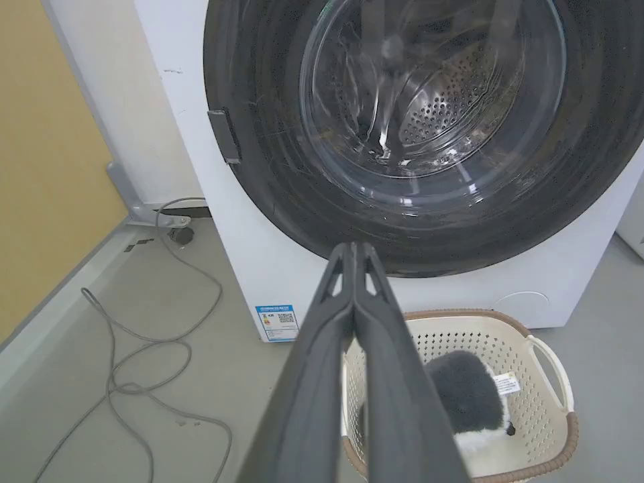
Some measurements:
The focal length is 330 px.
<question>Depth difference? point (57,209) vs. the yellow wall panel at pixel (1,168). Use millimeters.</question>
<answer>~133 millimeters.</answer>
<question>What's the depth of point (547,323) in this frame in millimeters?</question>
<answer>~594 millimeters.</answer>
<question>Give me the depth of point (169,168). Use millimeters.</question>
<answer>~1062 millimeters.</answer>
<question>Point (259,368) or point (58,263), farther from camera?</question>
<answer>Point (58,263).</answer>
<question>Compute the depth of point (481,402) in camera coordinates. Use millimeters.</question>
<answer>~430 millimeters.</answer>
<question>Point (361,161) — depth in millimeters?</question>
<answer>~459 millimeters.</answer>
